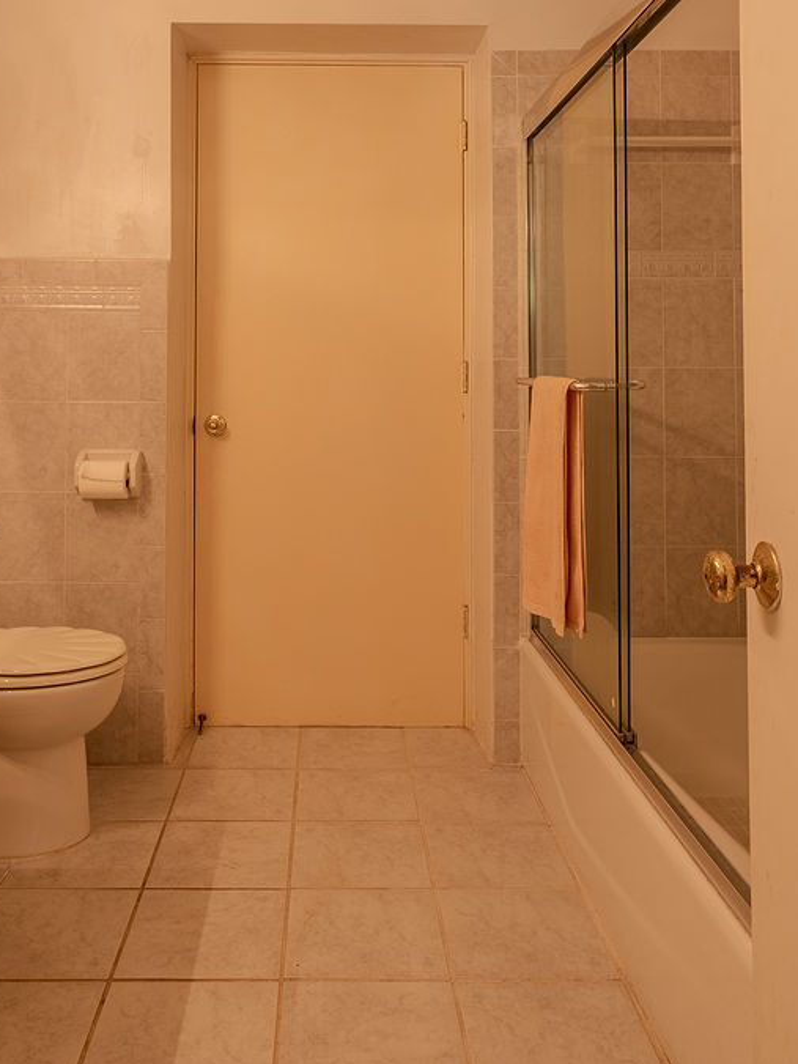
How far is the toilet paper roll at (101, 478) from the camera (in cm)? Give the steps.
Opposite edges: (75, 480), (135, 480)
Actual size ≈ 16.2 cm
Apparent size = 135 − 75 = 60 px
Focal length ≈ 900 px
Distance = focal length × actual size / apparent size = 900 × 16.2 / 60 = 243.0 cm
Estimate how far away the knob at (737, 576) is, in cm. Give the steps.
Opposite edges: (702, 576), (782, 576)
Actual size ≈ 7.7 cm
Apparent size = 782 − 702 = 80 px
Distance = focal length × actual size / apparent size = 900 × 7.7 / 80 = 86.6 cm
